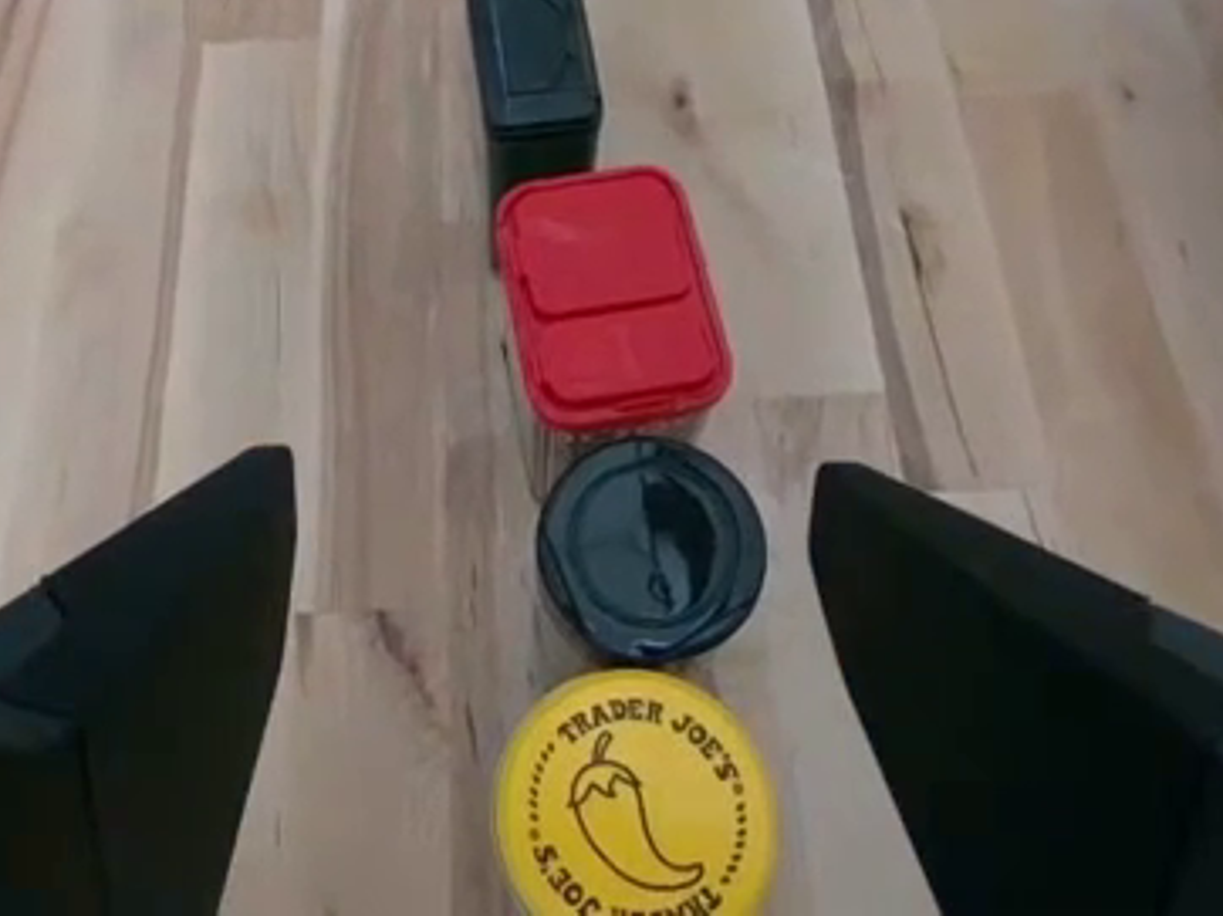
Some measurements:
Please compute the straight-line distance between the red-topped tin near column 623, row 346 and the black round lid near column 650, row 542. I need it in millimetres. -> 57 millimetres.
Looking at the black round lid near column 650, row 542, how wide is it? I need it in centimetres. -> 4.3 centimetres.
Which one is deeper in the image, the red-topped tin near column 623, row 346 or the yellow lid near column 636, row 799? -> The red-topped tin.
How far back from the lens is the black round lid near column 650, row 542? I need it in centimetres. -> 21.1 centimetres.
